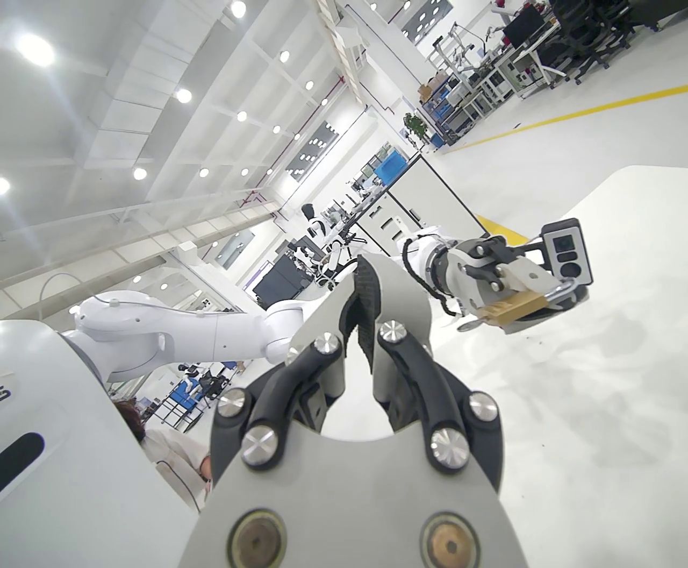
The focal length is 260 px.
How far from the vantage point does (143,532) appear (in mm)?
230

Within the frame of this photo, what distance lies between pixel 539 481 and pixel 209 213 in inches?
262.97

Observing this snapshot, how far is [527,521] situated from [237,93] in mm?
5148

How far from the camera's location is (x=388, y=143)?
5987 millimetres

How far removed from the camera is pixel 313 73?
5.032 meters

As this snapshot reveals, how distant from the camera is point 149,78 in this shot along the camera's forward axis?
2.570 meters

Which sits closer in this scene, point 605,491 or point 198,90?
point 605,491

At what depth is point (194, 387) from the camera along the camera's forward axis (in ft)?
15.993

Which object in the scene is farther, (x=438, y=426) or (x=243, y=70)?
(x=243, y=70)

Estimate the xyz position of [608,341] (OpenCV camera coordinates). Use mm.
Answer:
(319, 85, 292)

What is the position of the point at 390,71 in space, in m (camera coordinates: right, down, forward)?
(0.847, -3.900, 4.795)

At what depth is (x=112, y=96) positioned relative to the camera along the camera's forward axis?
7.962 feet

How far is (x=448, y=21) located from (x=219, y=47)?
4878mm

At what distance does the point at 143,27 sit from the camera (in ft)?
6.976

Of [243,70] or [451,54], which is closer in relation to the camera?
[243,70]

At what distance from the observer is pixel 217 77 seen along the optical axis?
3.342 m

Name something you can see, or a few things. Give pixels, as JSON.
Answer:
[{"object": "padlock", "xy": [515, 309]}, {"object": "small silver key", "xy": [471, 325]}]

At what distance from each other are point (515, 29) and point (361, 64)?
10.446 feet
